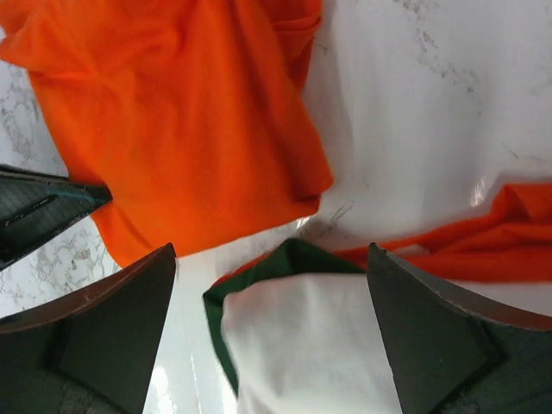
Input: How far should the end effector advance along its axis to be level with the orange cloth at [169, 99]? [metres]
Output: ~0.084 m
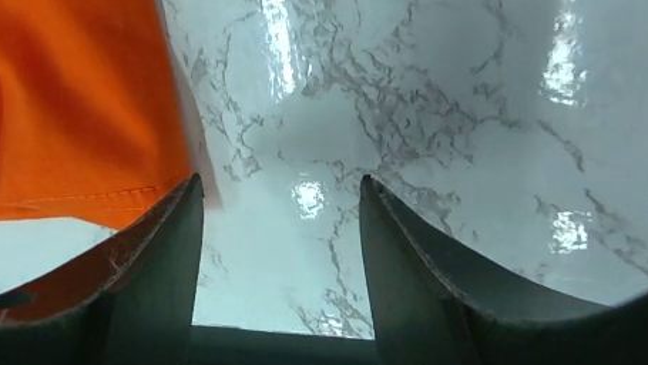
Input: How far should the end effector advance along its axis to be level with the orange cloth at [3, 84]? [metres]
Output: ~0.035 m
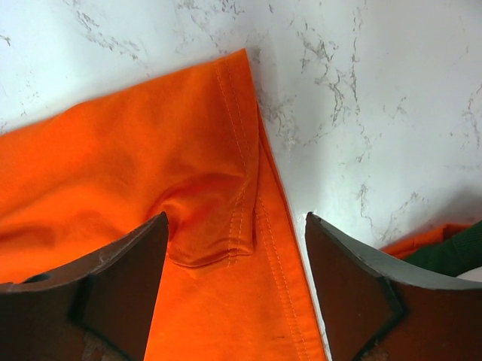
Input: How far should the end effector advance along its axis to be level with the orange cloth at [175, 144]? [metres]
Output: ~0.038 m
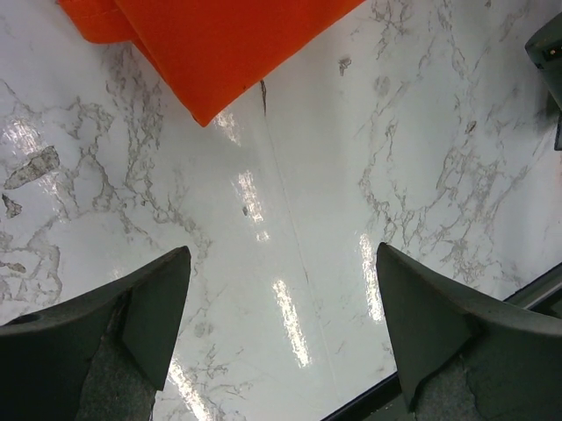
Input: How far should the end effector advance along its axis to be level with the orange cloth at [212, 48]? [metres]
Output: ~0.060 m
